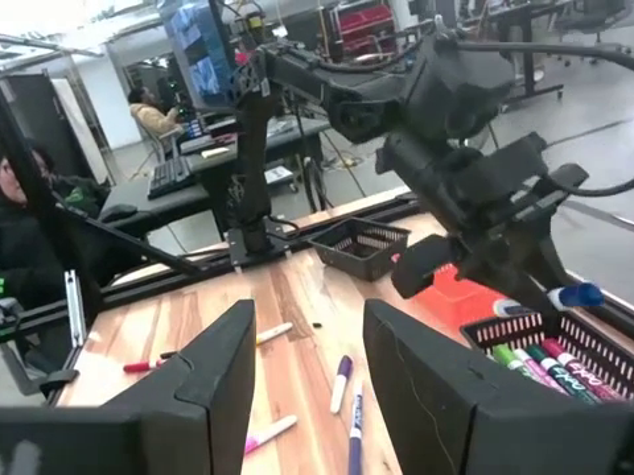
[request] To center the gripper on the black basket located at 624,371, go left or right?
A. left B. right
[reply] B
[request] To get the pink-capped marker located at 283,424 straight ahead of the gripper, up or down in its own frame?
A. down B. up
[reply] A
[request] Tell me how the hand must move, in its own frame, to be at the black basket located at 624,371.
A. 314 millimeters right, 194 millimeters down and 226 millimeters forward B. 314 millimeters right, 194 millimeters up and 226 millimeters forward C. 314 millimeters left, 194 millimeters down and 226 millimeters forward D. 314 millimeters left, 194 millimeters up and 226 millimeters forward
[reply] A
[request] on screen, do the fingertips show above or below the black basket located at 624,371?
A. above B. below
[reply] A
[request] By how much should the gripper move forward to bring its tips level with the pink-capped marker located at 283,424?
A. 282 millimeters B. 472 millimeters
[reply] A
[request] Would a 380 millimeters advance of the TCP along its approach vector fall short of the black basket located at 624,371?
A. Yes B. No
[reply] B
